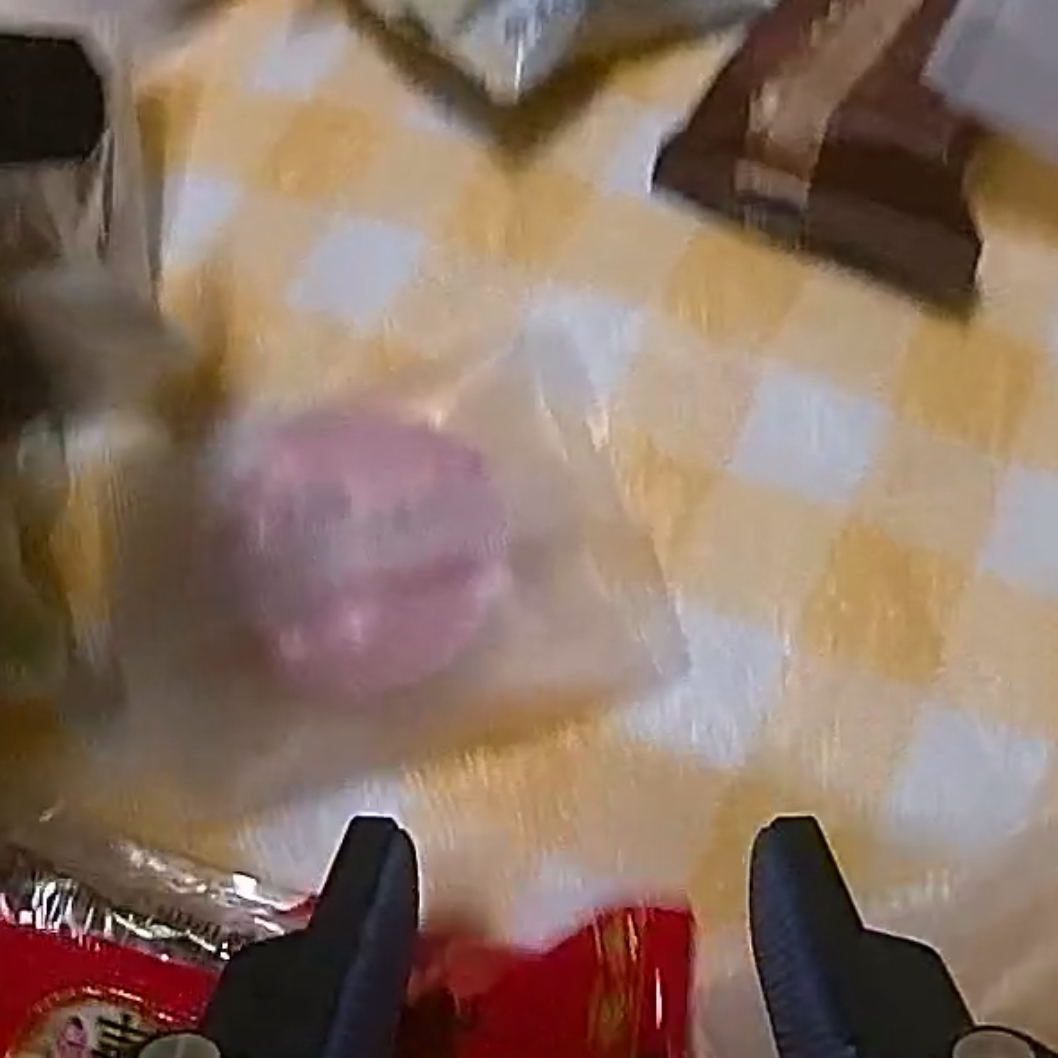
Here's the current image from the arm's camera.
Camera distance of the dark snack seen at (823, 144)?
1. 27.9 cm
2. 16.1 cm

2.

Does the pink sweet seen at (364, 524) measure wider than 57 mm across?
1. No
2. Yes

1.

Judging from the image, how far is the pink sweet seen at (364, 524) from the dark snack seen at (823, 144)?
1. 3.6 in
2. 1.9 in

1.

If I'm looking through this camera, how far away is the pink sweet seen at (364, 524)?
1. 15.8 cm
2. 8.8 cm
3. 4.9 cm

1.

